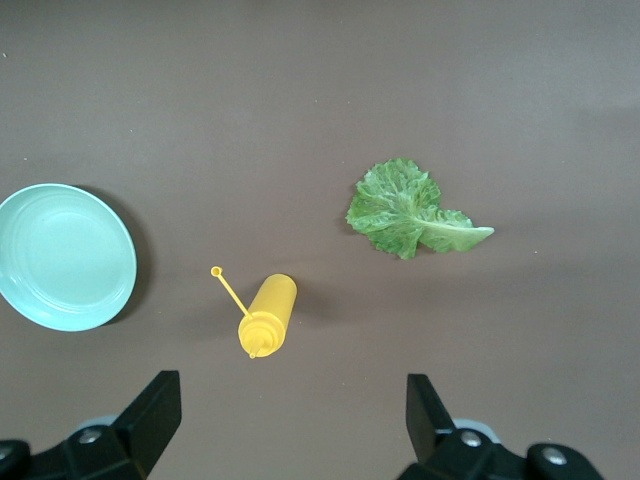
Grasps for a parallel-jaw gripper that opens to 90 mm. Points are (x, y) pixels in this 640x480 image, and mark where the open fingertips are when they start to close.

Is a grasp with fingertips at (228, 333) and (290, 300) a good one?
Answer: Yes

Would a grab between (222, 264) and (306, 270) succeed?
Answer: No

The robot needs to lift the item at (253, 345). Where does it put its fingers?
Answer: [[224, 328], [305, 330]]

